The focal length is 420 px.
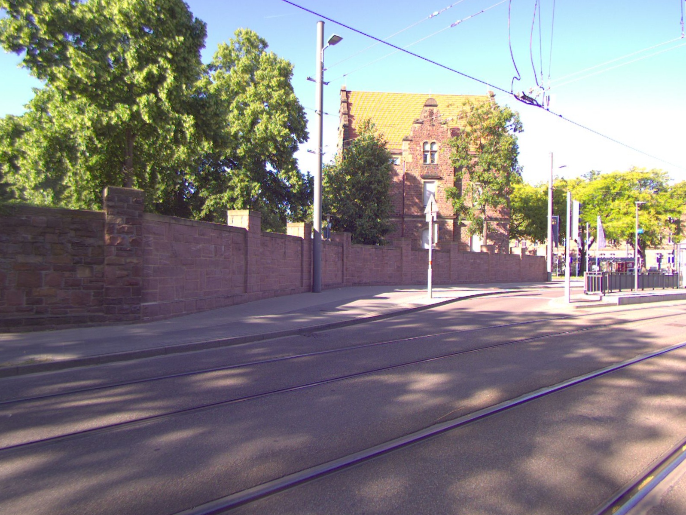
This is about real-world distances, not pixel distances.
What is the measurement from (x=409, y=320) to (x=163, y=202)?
29699 mm

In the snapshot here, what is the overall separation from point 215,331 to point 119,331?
5.74ft

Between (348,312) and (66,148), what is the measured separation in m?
11.6

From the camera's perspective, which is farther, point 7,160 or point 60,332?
point 7,160

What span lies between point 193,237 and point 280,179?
26.8 meters

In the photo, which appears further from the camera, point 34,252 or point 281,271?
point 281,271

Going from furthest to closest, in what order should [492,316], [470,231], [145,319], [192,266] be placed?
[470,231] → [492,316] → [192,266] → [145,319]

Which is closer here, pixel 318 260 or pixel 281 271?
pixel 281 271

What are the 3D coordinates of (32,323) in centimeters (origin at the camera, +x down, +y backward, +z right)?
(120, -773, -590)

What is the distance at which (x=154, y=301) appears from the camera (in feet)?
30.2

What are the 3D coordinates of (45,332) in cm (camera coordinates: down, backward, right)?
(131, -735, -536)

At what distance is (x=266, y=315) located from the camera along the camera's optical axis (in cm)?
997

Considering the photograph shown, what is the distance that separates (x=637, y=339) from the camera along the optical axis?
8.79 metres

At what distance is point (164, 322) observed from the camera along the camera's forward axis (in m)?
8.72

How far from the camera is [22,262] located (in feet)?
25.3

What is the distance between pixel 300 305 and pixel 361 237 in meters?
14.2

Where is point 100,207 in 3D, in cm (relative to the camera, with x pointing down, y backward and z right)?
(-104, -885, -523)

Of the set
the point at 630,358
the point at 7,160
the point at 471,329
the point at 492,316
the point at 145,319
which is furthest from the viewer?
the point at 7,160

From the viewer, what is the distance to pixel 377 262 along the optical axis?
23206mm

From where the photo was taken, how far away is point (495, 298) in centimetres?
1735

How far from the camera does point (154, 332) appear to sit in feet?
25.3

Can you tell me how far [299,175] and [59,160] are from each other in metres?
19.5

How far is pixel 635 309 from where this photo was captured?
1475 centimetres
